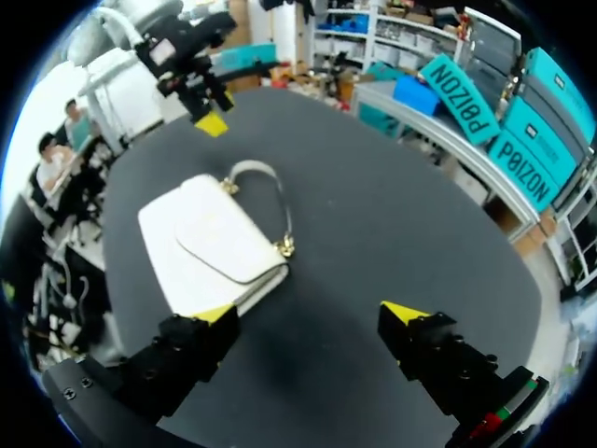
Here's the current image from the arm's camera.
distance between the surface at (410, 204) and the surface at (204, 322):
33.5 cm.
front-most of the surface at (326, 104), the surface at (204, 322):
The surface at (204, 322).
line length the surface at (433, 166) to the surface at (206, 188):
45.8 cm.
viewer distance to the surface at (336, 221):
28.4 cm.
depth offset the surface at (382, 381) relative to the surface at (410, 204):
-13.8 cm.
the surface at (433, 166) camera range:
37.5 cm.
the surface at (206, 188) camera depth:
24.7 cm.
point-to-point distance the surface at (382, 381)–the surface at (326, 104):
67.1 cm.
